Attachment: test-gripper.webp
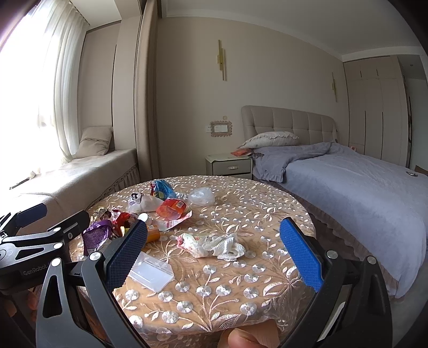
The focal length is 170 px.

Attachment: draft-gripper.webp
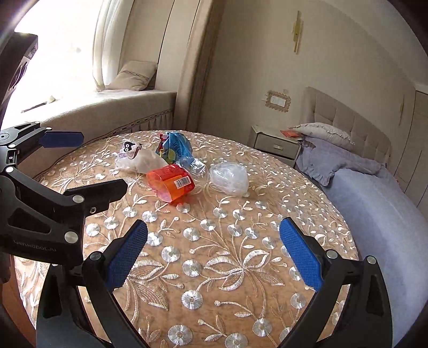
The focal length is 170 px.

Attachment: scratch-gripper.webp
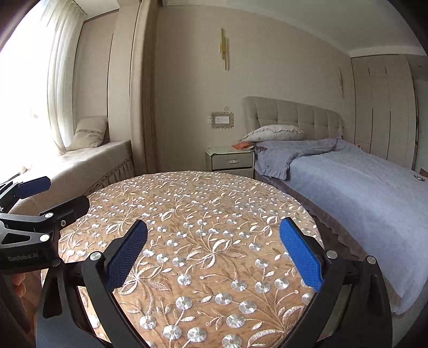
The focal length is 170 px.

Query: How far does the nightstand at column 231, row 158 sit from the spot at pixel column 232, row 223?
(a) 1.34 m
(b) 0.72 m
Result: a
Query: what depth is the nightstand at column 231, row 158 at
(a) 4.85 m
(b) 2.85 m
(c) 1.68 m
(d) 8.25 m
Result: c
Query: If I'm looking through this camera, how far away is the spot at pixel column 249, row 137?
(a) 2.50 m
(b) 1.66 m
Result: b
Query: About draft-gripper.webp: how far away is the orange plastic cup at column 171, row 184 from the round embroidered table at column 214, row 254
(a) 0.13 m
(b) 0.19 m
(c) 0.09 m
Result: a
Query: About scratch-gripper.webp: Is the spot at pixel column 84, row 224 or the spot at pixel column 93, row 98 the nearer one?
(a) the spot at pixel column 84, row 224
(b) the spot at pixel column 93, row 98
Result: a
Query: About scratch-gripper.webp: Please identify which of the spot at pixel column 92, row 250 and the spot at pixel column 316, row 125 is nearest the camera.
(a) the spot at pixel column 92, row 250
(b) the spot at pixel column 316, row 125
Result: a
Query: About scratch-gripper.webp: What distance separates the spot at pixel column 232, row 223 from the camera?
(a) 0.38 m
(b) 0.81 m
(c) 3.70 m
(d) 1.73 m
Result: a
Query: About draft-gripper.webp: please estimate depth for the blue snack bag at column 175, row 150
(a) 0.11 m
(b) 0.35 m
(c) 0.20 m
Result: b
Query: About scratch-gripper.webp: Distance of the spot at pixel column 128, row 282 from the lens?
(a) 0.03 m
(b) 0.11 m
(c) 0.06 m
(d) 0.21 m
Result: d
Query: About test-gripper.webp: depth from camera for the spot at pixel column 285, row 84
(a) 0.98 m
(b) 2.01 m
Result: b
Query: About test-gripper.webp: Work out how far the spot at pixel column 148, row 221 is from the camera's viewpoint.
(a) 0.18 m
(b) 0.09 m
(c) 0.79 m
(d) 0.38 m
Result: d
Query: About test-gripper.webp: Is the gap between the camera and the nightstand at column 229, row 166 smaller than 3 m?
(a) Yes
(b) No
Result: a
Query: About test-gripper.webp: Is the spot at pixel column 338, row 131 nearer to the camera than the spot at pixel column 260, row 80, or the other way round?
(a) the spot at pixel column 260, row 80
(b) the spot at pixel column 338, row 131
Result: a
